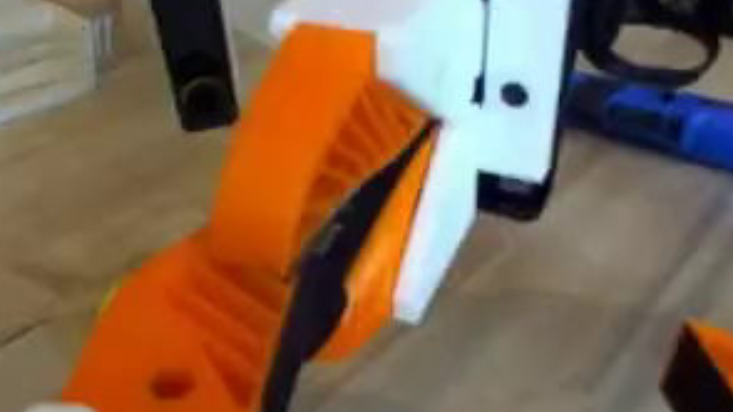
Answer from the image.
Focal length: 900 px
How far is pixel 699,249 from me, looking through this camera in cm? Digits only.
58.3
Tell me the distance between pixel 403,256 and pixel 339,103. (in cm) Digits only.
7.8
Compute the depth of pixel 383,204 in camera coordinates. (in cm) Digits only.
22.9
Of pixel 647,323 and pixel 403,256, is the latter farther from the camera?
no
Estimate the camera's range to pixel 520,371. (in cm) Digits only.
45.5
